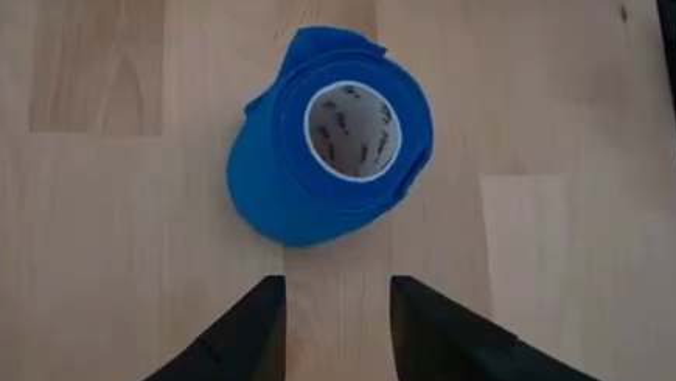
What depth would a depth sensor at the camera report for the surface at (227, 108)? 17.9 cm
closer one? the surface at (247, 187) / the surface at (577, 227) The surface at (247, 187)
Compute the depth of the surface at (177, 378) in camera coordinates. 5.9 cm
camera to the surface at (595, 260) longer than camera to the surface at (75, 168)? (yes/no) Yes
